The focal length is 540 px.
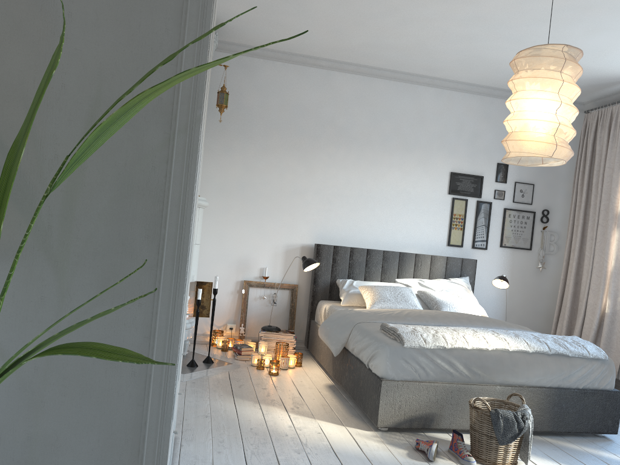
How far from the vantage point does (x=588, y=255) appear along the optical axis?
5220mm

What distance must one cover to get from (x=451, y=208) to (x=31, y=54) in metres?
4.76

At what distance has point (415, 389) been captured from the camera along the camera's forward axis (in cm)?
318

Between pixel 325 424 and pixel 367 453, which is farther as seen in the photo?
pixel 325 424

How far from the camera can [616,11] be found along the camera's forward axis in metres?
3.60

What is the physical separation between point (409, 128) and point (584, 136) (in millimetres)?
1802

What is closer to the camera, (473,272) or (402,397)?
(402,397)

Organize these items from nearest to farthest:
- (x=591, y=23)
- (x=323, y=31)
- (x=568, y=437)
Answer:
(x=568, y=437) → (x=591, y=23) → (x=323, y=31)

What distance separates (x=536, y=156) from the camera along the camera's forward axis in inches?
99.2

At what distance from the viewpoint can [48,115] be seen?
1311 millimetres

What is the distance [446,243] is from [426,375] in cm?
259

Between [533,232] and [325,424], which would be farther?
[533,232]

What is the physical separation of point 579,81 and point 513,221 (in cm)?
149

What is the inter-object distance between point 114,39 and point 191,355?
11.7 feet

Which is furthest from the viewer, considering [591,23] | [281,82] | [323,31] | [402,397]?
[281,82]

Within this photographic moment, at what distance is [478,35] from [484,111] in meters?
1.48

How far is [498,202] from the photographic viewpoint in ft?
18.6

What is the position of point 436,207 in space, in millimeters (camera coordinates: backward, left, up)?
(-5525, -1305, 354)

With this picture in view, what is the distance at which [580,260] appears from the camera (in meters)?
5.34

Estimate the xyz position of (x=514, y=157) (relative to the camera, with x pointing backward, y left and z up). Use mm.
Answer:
(-2583, -986, 410)

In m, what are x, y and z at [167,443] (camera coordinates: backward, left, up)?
(-1.39, 0.37, -0.52)

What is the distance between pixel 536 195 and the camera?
5746mm

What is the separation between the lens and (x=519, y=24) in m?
3.95
